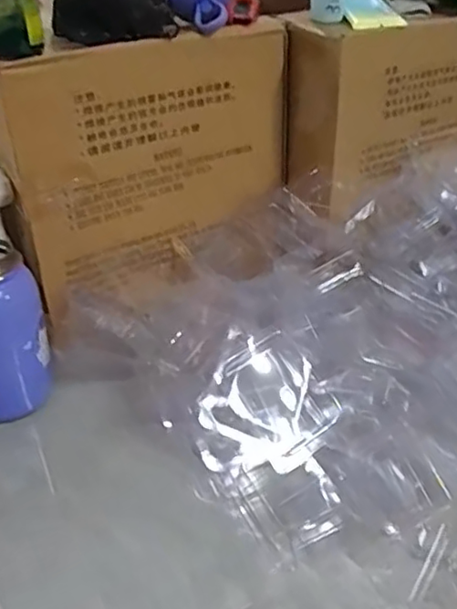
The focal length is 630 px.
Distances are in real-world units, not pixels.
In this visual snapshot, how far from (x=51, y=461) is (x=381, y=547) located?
10.19 inches

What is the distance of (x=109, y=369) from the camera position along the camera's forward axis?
22.95 inches

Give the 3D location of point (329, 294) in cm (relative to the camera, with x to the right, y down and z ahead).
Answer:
(9.7, -1.0, 59.9)

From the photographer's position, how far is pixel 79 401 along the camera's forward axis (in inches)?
22.18

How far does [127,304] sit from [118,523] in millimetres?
206

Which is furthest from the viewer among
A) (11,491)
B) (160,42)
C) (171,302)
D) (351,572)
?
(171,302)

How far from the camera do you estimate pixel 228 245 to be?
2.244 feet

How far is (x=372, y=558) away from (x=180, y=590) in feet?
0.421

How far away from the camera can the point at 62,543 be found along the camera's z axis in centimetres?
45.3

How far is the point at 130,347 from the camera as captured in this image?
1.889 feet

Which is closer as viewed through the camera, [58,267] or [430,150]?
[58,267]

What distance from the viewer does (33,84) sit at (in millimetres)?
500

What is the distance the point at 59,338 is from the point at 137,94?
0.754ft

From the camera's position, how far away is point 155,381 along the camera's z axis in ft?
1.839

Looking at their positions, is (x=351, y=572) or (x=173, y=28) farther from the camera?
(x=173, y=28)

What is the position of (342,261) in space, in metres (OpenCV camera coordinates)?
(0.109, -0.041, 0.598)

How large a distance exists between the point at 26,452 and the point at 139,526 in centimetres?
12.2

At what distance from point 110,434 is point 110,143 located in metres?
0.248

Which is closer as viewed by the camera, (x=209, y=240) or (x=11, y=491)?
(x=11, y=491)

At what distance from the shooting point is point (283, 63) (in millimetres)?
621

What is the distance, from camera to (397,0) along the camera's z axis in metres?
0.697

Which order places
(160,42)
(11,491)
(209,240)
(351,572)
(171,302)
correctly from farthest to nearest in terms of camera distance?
1. (209,240)
2. (171,302)
3. (160,42)
4. (11,491)
5. (351,572)

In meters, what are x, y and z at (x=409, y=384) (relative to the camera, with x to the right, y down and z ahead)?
(0.152, 0.067, 0.526)
